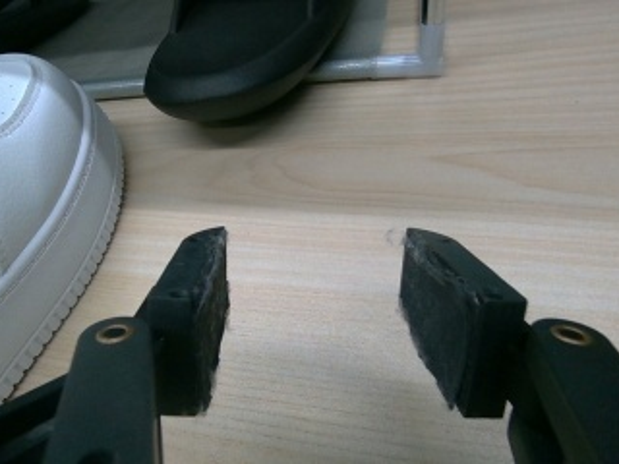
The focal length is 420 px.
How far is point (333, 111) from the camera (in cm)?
21.6
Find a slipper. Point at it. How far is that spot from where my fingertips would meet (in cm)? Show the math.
Where the fingertips would meet: at (311, 256), depth ~ 11.2 cm
Slipper: at (240, 51), depth ~ 19.4 cm
Forward = object depth - fingertip depth = 19.4 - 11.2 = 8.2 cm
Right of the fingertips ~ -2.6 cm
Down from the fingertips ~ -9.0 cm
Total distance = sqrt(forward**2 + right**2 + down**2) = sqrt(8.2**2 + (-2.6)**2 + (-9.0)**2) = 12.4 cm
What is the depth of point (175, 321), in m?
0.07
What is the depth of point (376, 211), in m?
0.16
